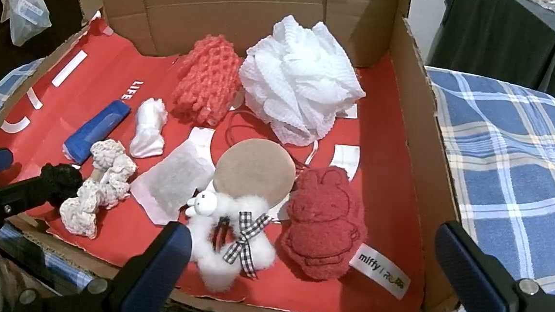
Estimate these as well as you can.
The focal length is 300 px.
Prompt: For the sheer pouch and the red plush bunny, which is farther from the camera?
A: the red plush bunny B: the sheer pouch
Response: B

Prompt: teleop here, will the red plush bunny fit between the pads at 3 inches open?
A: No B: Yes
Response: B

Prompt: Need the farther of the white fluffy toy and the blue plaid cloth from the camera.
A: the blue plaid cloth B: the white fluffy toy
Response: A

